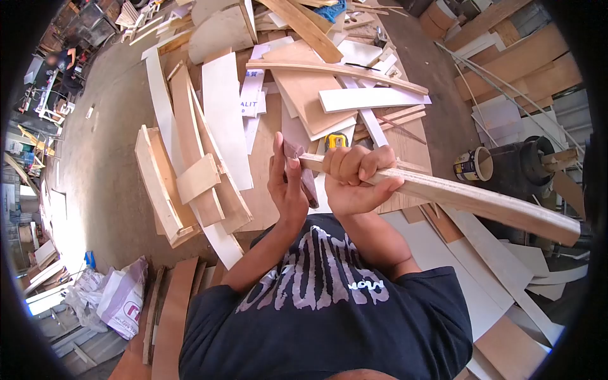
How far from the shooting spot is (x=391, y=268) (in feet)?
1.156

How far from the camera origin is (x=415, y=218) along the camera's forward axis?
132.8cm

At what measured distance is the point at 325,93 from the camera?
612 mm

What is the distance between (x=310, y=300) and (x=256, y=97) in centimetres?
64.5

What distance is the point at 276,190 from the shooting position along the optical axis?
1.094 ft

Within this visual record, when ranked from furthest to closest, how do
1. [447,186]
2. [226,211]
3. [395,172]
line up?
[226,211]
[395,172]
[447,186]

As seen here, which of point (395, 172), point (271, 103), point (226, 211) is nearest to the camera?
point (395, 172)

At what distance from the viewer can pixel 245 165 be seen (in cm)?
61.3

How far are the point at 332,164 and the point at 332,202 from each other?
5.4 cm

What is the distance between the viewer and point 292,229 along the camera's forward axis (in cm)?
34.6

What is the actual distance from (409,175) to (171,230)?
74.1 centimetres

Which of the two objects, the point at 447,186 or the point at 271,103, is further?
the point at 271,103

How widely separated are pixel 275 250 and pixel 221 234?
13.94 inches

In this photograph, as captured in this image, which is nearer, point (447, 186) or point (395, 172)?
point (447, 186)

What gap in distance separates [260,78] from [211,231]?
0.590m

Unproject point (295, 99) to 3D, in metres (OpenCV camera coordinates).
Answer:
(-0.023, -0.296, 0.643)

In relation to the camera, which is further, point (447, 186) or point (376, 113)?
point (376, 113)

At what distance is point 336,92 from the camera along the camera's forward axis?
2.044 feet

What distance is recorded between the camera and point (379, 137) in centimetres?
66.9

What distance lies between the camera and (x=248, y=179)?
0.609 metres

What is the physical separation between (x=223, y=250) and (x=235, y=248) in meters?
0.053

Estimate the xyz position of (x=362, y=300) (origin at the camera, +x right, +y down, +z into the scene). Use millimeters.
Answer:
(84, 165, 226)

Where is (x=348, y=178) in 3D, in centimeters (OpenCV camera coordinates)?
(5.4, -0.6, 22.6)
